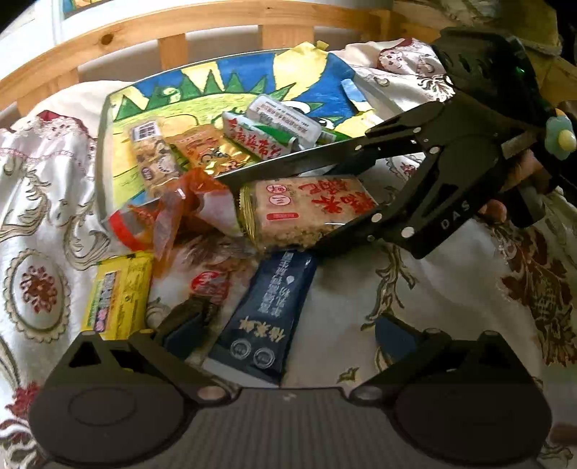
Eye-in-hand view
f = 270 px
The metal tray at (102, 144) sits 23.1 cm from the camera.
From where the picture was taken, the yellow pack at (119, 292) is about 15.1 cm away.
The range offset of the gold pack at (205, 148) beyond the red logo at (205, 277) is 7.1 cm.
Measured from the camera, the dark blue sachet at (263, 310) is 15.7 cm away.
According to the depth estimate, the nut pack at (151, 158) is 21.2 cm from the camera.
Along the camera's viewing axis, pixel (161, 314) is 15.3 cm out.
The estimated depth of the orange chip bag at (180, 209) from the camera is 15.1 cm.
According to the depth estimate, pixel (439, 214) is 11.7 cm from the camera.
